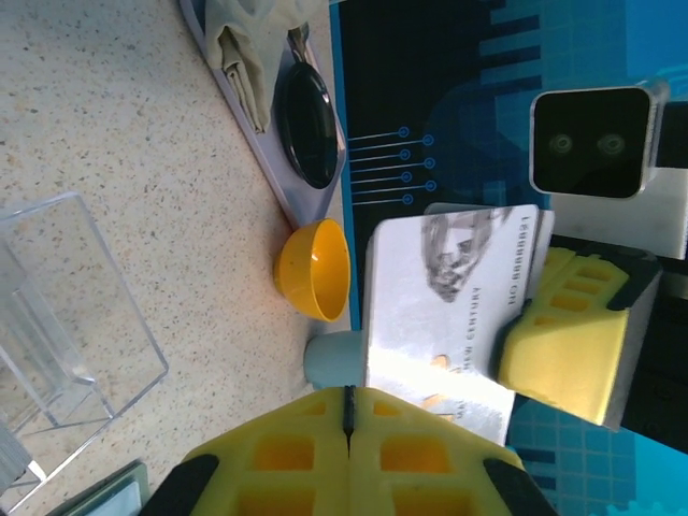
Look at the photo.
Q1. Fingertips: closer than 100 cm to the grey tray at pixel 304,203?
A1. yes

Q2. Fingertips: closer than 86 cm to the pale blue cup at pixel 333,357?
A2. yes

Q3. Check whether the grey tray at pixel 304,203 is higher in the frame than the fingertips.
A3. yes

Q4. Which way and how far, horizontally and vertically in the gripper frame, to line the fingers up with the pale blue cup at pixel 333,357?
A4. 1.9 cm left, 25.6 cm down

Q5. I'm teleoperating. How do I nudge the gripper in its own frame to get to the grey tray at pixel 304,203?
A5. 5.7 cm left, 10.3 cm down, 42.2 cm forward

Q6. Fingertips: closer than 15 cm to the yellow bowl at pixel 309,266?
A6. no

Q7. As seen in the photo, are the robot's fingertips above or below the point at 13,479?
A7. above

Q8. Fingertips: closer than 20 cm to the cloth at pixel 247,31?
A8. no

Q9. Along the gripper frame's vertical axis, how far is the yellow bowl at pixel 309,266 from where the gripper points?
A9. 12.0 cm down

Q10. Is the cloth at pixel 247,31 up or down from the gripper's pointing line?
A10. up

